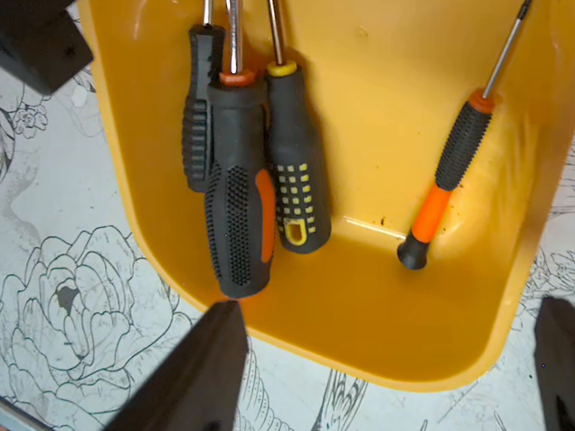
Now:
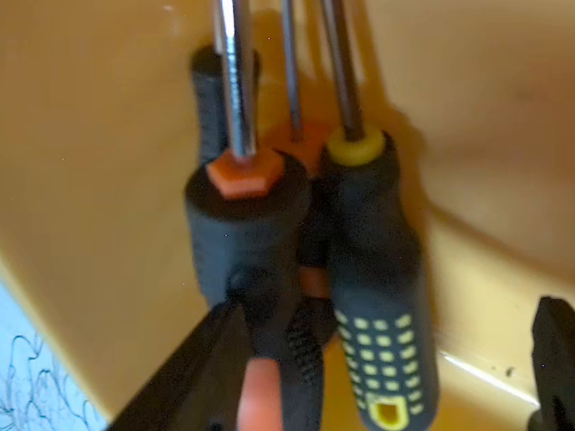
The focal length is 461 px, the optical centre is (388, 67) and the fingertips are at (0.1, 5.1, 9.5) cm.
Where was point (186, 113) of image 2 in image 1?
[185, 61]
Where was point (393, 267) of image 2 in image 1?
[301, 133]
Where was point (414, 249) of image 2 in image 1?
[314, 127]
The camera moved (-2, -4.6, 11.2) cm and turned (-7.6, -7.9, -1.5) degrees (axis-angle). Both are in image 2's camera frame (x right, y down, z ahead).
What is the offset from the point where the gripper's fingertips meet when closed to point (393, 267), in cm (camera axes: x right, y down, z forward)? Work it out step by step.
Match in image 1: (301, 133)
Lens distortion: small
With the camera's turn undone = (301, 133) rotated by (7.6, 7.9, 1.5) degrees = (365, 69)
Disparity in y = 69 − 267 = -198 px
Pixels from centre = 69 − 67 = 2 px
Depth = (focal length × move down − pixels from centre × move ahead) / disparity = (461 × (-4.6) − 2 × 11.2) / (-198) = (-2120.6 − 22.4) / (-198) = -2143 / (-198) = 10.8 cm
Right of the camera ≈ 0.1 cm
Down from the camera ≈ 4.4 cm
From the fingertips = (right, down, depth) − fingertips = (0.1, 4.4, 10.8) − (0.1, 5.1, 9.5) = (0.0, -0.7, 1.3) cm
Would the fingertips close on that exact spot? maybe
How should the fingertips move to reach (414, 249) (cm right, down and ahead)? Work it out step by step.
Match in image 1: (314, 127)
Lens distortion: small
With the camera's turn undone = (314, 127) rotated by (7.6, 7.9, 1.5) degrees = (378, 64)
Disparity in y = 64 − 249 = -185 px
Pixels from centre = 64 − 67 = -3 px
Depth = (focal length × move down − pixels from centre × move ahead) / disparity = (461 × (-4.6) − (-3) × 11.2) / (-185) = (-2120.6 − (-33.6)) / (-185) = -2087 / (-185) = 11.3 cm
Right of the camera ≈ 0.6 cm
Down from the camera ≈ 4.2 cm
From the fingertips = (right, down, depth) − fingertips = (0.6, 4.2, 11.3) − (0.1, 5.1, 9.5) = (0.5, -0.9, 1.8) cm
Would the fingertips close on that exact spot? no
